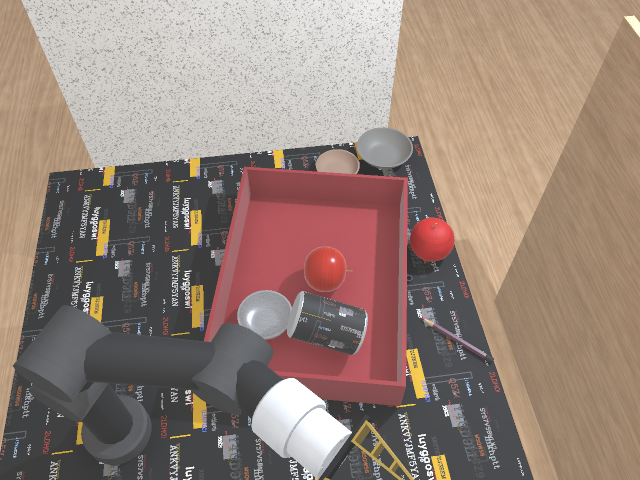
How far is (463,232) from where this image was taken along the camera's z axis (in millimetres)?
2080

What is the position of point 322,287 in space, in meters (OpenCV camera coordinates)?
(0.004, 0.078, 0.978)

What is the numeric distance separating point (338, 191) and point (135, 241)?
0.38 meters

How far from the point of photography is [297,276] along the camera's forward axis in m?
1.04

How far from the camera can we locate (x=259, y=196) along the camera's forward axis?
115.0cm

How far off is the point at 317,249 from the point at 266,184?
204mm

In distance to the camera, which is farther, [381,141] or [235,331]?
[381,141]

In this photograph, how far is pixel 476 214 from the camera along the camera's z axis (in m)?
2.13

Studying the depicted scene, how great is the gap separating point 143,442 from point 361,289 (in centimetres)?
42.0

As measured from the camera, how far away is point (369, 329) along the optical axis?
3.212 ft

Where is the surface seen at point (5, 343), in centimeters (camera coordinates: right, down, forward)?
(-96.4, 31.7, 182.8)

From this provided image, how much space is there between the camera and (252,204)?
44.80 inches

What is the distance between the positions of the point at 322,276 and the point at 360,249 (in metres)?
0.14

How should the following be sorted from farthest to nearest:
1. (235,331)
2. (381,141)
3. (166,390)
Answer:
(381,141) → (166,390) → (235,331)

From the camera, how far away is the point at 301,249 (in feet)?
3.53

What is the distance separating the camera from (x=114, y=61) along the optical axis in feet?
4.30

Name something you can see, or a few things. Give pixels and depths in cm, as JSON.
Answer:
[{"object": "can", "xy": [327, 323], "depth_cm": 89.2}]

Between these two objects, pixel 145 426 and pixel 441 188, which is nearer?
pixel 145 426
